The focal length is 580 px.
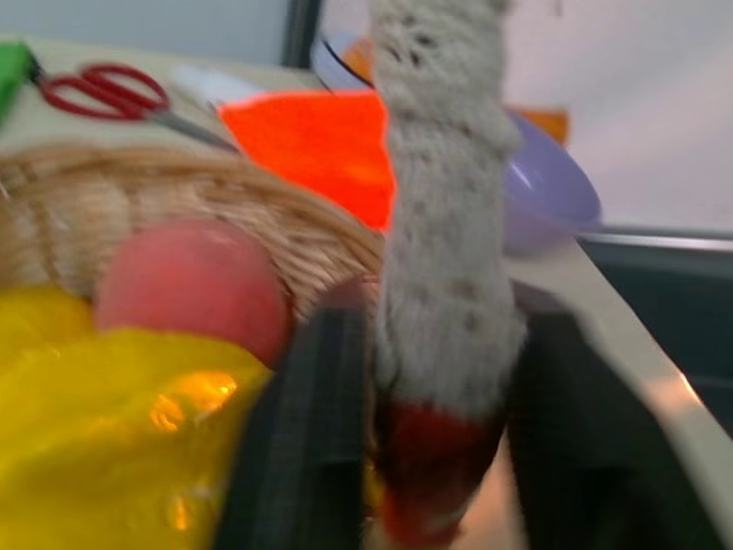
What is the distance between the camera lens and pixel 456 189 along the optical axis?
0.215ft

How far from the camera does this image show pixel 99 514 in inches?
4.75

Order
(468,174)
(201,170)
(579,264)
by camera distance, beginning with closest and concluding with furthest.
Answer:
(468,174) → (201,170) → (579,264)

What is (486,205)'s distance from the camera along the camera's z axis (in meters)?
0.066

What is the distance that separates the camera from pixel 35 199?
0.211 metres

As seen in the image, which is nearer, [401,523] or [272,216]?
[401,523]

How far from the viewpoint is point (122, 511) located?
12.2 cm

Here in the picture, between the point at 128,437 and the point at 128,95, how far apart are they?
1.339ft

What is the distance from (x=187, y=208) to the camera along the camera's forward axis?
0.223m

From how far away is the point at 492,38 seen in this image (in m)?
0.067

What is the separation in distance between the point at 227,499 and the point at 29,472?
79 mm

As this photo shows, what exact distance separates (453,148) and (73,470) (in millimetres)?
105

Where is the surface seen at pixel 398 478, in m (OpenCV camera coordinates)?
(0.004, 0.027, 0.076)

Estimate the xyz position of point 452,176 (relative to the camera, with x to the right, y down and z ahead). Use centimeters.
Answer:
(1.0, -1.1, 6.5)

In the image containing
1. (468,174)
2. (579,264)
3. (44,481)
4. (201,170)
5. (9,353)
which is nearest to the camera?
(468,174)

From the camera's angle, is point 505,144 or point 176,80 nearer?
point 505,144

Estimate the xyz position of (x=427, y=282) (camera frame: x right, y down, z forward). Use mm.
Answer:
(7, 1, 67)

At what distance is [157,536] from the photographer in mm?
121

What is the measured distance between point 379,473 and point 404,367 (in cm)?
1.7

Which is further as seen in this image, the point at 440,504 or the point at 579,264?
the point at 579,264

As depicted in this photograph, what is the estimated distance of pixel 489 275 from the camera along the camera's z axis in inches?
2.67

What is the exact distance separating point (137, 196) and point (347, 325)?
0.579 ft
